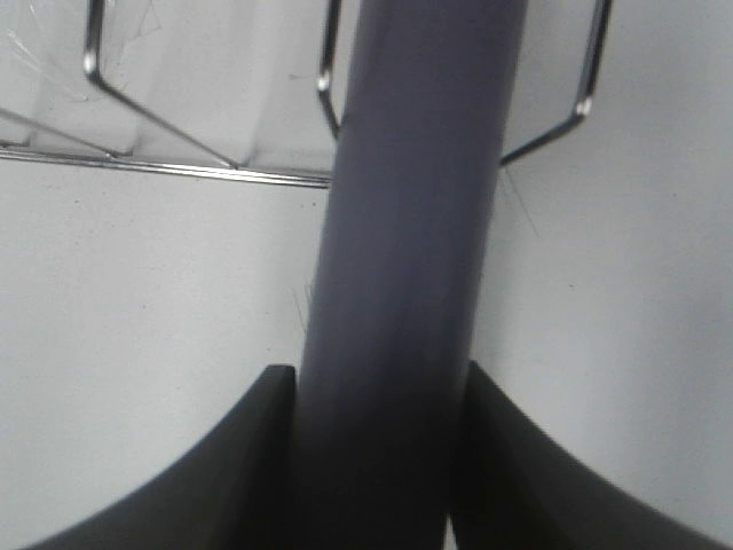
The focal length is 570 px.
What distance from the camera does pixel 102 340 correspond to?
0.207 meters

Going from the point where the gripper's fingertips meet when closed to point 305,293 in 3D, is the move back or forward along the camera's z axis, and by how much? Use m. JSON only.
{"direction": "forward", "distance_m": 0.085}

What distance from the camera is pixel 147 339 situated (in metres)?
0.207

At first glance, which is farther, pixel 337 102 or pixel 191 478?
pixel 337 102

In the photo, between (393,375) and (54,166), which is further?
(54,166)

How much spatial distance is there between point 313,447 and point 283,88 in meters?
0.139

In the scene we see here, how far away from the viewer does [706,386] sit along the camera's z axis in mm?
205

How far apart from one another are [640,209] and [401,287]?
14.1 cm

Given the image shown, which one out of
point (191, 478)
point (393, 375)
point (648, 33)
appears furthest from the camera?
point (648, 33)

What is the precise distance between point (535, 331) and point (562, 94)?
0.273 feet

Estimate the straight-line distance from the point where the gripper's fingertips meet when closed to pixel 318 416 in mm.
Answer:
25

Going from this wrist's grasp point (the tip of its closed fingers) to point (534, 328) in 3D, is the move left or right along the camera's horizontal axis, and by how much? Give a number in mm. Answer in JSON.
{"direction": "right", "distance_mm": 60}

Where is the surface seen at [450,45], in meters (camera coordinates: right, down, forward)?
(0.014, -0.036, 0.098)

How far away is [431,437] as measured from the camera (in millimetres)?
97

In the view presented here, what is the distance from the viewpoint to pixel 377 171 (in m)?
0.098

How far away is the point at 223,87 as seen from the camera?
0.658ft

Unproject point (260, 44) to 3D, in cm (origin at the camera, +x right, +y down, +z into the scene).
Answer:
(-3.7, -7.3, 19.9)

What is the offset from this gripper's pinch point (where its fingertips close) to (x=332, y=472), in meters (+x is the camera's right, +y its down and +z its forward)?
(-0.006, 0.005, -0.025)

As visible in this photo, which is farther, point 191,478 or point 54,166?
point 54,166

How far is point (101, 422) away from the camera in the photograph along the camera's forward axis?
0.685 feet

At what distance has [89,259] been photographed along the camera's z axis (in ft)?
0.673

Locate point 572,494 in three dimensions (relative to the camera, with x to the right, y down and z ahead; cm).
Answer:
(2.5, 3.0, 7.2)

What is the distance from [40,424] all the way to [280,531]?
0.502ft

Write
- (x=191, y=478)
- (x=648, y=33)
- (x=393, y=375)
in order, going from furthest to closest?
(x=648, y=33)
(x=393, y=375)
(x=191, y=478)

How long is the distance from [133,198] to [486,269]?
0.127m

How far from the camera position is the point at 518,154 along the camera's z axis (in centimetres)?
20.1
